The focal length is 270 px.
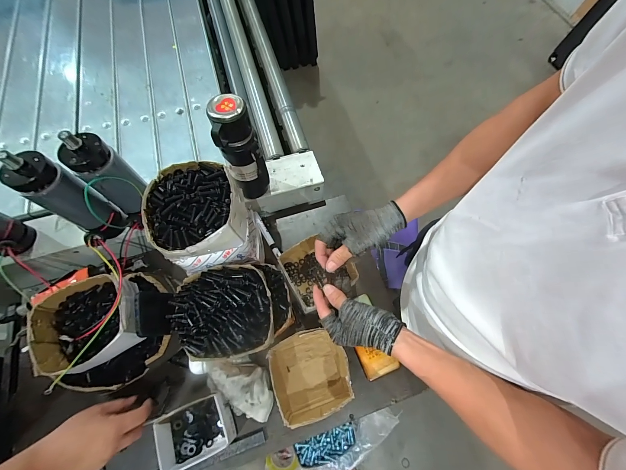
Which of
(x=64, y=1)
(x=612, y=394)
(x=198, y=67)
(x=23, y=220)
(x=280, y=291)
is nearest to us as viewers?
(x=612, y=394)

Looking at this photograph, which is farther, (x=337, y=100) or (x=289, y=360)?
(x=337, y=100)

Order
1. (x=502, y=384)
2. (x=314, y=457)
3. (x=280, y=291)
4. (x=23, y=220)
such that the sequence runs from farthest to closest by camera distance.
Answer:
(x=314, y=457) > (x=23, y=220) > (x=280, y=291) > (x=502, y=384)

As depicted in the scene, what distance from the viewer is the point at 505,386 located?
317 millimetres

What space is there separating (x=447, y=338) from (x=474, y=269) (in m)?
0.120

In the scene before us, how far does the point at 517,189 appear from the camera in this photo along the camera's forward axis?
27.5 cm

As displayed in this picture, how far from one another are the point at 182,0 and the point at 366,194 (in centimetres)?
110.2

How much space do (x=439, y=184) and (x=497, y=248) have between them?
12.3 cm

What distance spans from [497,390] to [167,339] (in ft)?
1.733

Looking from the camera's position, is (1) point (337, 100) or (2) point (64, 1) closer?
(2) point (64, 1)

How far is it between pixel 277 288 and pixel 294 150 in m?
0.383

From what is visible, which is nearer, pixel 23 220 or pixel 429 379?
pixel 429 379

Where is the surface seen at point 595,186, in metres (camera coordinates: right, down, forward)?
(0.212, -0.036, 0.203)

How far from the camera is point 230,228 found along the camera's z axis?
42.6cm

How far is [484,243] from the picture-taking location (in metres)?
0.314

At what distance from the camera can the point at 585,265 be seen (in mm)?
204

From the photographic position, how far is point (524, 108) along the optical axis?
338 mm

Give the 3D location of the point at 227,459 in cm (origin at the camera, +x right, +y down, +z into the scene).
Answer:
(-16.0, 42.2, 50.9)

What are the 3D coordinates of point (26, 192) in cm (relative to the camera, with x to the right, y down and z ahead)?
(-45.5, -6.8, 42.9)

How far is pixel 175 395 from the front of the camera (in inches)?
21.79

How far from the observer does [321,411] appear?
0.528 meters

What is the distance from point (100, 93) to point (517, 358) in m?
1.075

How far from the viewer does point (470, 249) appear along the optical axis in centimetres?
33.5
